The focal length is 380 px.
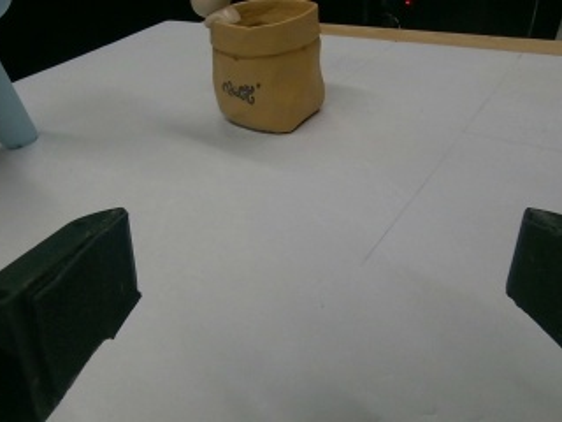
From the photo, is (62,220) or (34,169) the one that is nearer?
(62,220)

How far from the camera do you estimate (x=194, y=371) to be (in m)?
0.150

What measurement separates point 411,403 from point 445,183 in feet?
0.412

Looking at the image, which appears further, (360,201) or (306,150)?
(306,150)

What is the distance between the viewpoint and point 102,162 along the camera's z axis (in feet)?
0.951

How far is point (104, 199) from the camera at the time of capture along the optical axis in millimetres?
251

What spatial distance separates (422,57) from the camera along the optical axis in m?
0.357

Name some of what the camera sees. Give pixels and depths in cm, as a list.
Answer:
- pouch (267,71): 25.2 cm

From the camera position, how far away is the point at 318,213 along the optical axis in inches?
8.23

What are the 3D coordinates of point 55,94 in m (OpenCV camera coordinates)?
(-0.246, -0.128, 0.419)

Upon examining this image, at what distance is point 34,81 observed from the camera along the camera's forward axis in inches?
18.27

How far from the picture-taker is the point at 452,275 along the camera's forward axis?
6.48 inches

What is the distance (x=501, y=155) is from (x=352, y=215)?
10.1 centimetres

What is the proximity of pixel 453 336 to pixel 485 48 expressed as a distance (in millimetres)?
318

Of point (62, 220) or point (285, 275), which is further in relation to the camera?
point (62, 220)

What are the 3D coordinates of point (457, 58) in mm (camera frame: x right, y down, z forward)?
(161, -139, 342)

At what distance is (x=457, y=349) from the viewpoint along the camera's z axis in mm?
139

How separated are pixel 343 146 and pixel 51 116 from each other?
292mm
